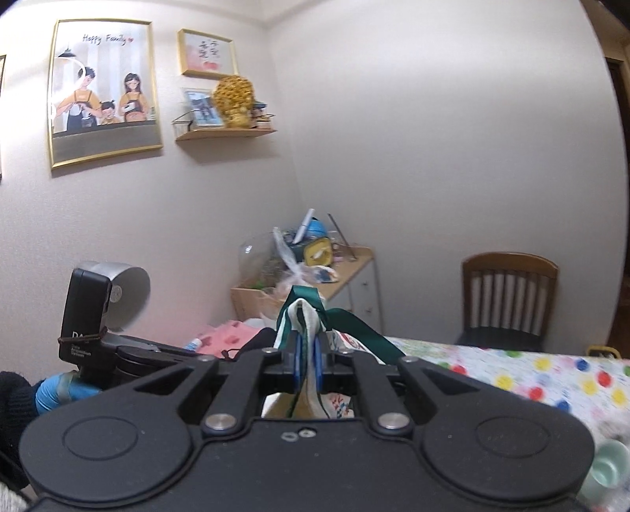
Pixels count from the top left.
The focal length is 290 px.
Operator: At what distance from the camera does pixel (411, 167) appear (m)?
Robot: Looks like 1.16 m.
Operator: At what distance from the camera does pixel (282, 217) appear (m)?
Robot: Looks like 1.36 m.
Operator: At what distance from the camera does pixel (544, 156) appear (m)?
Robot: Looks like 0.82 m.
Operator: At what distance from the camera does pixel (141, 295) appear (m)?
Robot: Looks like 0.53 m.
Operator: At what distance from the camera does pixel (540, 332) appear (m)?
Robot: Looks like 0.98 m.
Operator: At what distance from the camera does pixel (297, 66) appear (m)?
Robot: Looks like 1.22 m.
